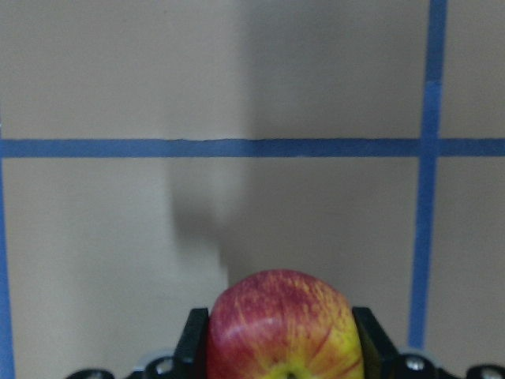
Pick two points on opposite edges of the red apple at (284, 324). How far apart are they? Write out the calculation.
True span ≈ 5.5 cm
Opposite edges: (209, 324), (354, 324)
Span in pixels = 354 − 209 = 145 px
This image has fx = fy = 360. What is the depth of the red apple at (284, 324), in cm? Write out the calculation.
Depth = focal length × true span ÷ span in pixels = 360 × 5.5 ÷ 145 = 13.7 cm
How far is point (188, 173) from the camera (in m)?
0.200
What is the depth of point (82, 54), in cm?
19.4
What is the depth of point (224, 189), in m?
0.201
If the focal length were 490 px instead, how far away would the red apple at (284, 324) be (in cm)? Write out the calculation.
Depth = focal length × true span ÷ span in pixels = 490 × 5.5 ÷ 145 = 18.6 cm
